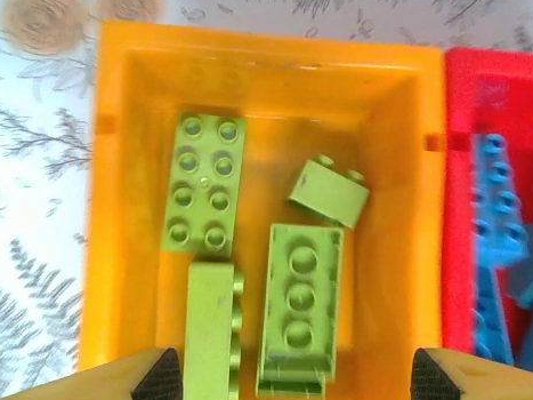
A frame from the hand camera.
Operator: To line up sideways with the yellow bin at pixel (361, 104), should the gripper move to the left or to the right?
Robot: right
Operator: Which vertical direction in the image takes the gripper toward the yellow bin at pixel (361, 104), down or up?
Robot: up
